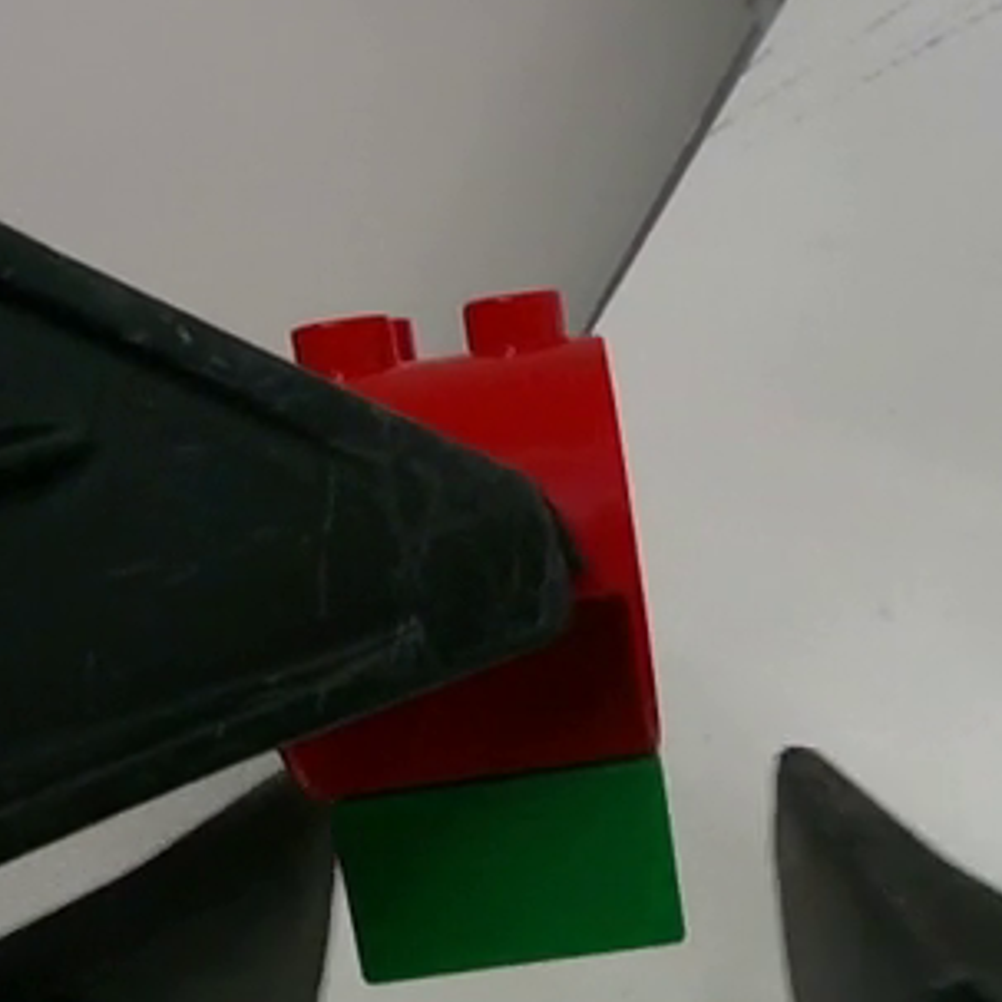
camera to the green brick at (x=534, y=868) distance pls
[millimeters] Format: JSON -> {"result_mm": 120}
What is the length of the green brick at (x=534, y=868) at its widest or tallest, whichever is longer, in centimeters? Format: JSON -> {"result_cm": 3.0}
